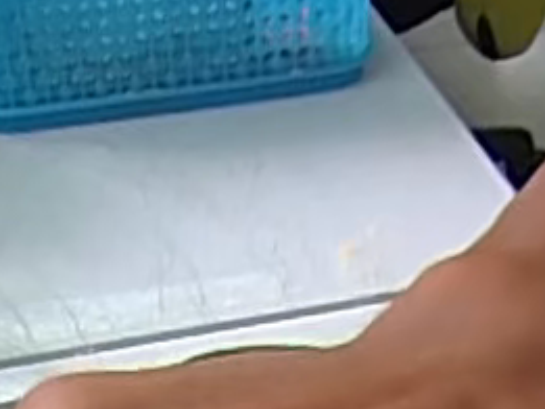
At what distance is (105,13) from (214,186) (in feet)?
0.202

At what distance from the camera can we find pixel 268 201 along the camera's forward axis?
38.1cm

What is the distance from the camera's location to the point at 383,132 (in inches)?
16.32

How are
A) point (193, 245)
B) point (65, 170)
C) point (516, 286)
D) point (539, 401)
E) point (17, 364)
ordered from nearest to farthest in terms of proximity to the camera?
point (539, 401) → point (516, 286) → point (17, 364) → point (193, 245) → point (65, 170)

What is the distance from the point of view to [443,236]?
372 millimetres

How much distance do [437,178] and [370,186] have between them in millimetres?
18

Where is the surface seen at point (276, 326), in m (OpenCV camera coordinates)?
(0.001, 0.029, 0.341)

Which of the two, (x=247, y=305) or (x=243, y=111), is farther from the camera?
(x=243, y=111)

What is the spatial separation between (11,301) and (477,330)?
0.164m

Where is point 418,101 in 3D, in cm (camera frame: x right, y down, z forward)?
(4.4, -3.1, 43.0)

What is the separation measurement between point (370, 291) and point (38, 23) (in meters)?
0.128

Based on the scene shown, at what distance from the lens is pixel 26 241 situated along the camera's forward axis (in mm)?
370

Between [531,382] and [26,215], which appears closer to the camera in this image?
[531,382]

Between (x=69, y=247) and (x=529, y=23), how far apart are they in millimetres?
1083

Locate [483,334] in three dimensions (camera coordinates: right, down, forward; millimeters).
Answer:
(31, 19, 212)

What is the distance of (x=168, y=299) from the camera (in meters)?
0.347

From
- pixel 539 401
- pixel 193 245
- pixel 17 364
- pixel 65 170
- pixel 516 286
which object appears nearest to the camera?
pixel 539 401

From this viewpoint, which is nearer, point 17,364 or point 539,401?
point 539,401

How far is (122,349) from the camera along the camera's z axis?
1.094ft

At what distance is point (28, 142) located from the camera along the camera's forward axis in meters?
0.416

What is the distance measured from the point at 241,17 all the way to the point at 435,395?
239mm

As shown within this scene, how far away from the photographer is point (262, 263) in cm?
35.8

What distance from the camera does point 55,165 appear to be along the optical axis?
40.7cm
